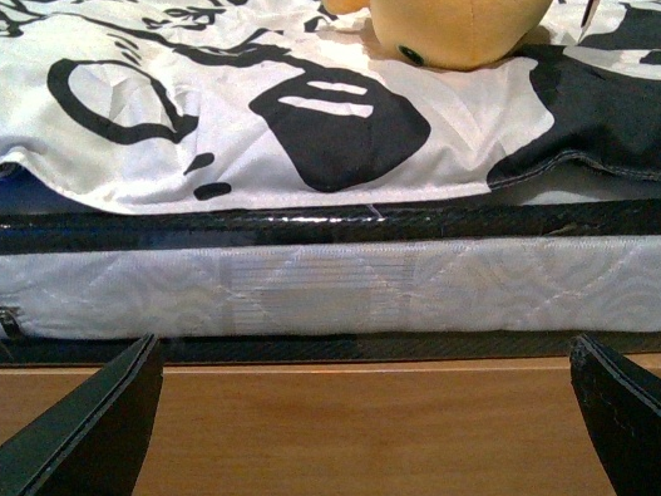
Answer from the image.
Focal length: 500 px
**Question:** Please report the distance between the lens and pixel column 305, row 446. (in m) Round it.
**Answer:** 0.27 meters

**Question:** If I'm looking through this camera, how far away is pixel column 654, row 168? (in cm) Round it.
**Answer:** 23 centimeters

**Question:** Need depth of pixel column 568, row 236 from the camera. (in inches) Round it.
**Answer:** 10 inches

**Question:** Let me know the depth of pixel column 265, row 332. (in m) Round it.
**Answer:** 0.26 meters

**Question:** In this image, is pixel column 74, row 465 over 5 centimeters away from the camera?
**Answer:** yes

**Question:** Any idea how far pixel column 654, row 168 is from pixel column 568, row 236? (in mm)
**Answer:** 49 millimeters

